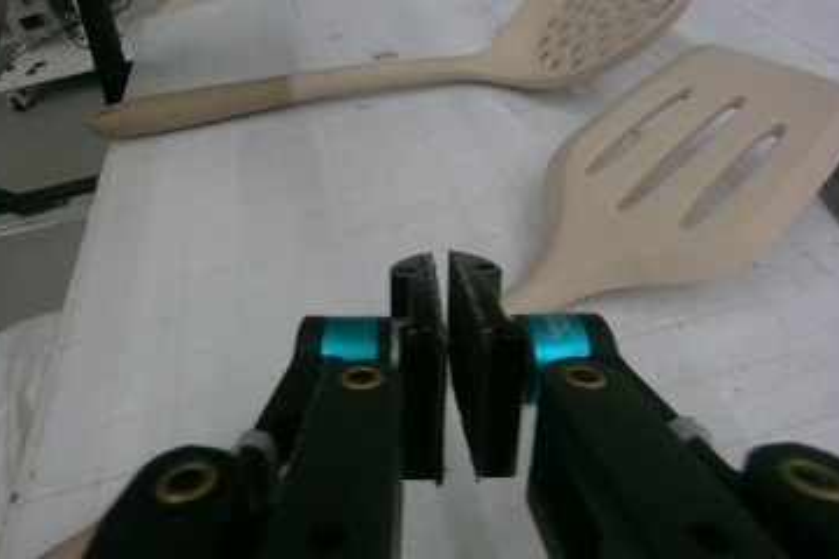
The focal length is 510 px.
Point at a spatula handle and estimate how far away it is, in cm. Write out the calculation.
Location: (178, 110)
Edge pixels: (91, 125), (465, 59)
Size in the image = sqrt((465 - 91)^2 + (125 - 59)^2) = 380 px
Real size ≈ 21.0 cm
Depth = focal length * real size / size in the image = 510 * 21.0 / 380 = 28.2 cm
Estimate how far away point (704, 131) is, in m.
0.20
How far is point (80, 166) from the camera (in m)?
1.48
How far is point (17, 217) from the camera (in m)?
1.39
